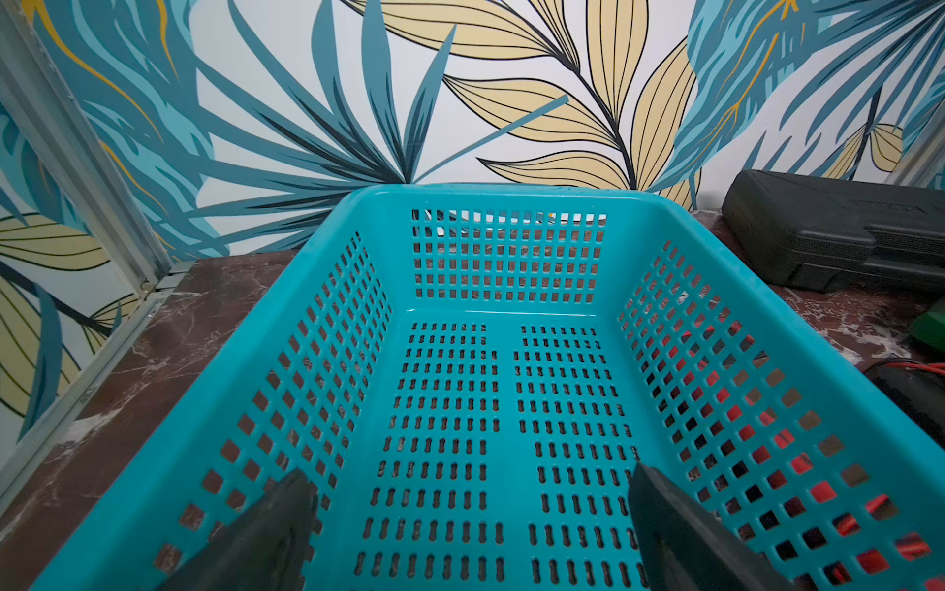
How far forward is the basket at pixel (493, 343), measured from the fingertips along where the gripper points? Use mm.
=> 175 millimetres forward.
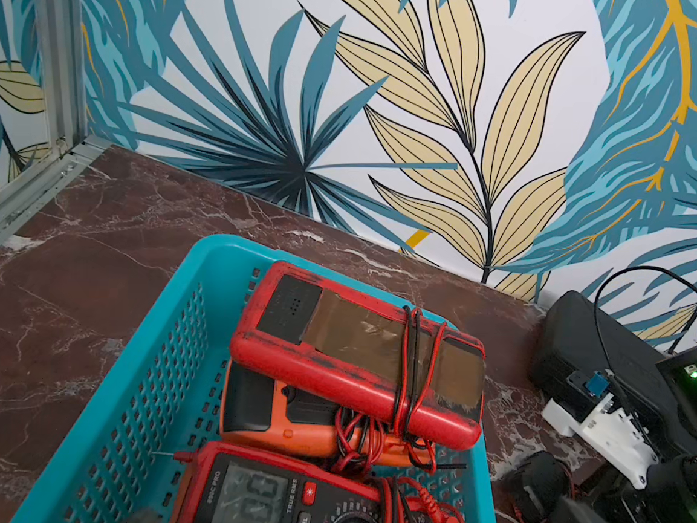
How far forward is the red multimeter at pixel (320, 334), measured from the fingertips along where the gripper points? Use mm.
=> 187 millimetres forward.
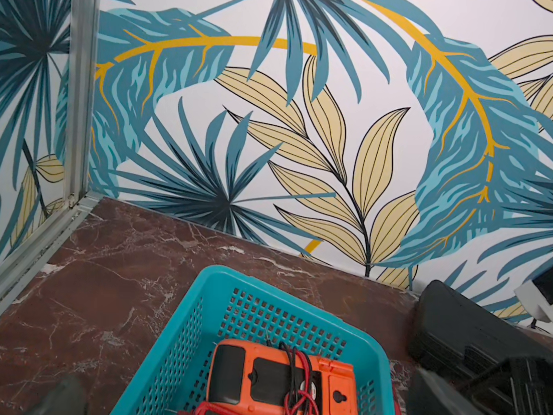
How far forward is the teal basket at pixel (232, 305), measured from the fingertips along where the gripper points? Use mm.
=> 296 millimetres forward.
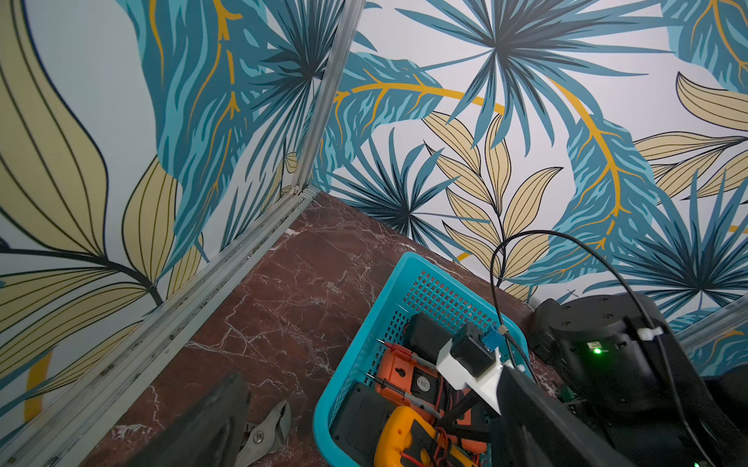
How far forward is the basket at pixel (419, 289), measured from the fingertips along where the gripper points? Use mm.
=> 356 millimetres forward.
